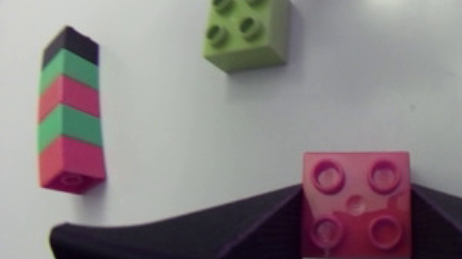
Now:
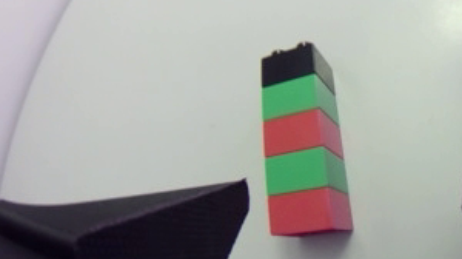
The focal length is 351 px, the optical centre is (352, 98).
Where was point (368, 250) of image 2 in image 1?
[117, 196]
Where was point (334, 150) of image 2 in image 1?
[88, 110]
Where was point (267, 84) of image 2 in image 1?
[43, 67]
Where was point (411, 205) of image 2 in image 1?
[140, 145]
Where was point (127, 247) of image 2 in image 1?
on the gripper
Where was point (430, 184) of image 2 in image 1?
[151, 121]
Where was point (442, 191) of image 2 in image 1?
[160, 126]
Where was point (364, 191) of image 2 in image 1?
[112, 142]
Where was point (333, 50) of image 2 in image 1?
[102, 28]
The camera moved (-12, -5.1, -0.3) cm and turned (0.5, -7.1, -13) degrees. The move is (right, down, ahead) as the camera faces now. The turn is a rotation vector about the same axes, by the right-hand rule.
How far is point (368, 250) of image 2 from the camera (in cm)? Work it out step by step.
Match in image 1: (117, 196)
Lens distortion: too large to triangulate
Estimated depth ≈ 16.5 cm
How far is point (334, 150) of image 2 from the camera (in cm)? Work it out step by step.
Match in image 1: (88, 110)
Lens distortion: too large to triangulate
Estimated depth ≈ 17.5 cm
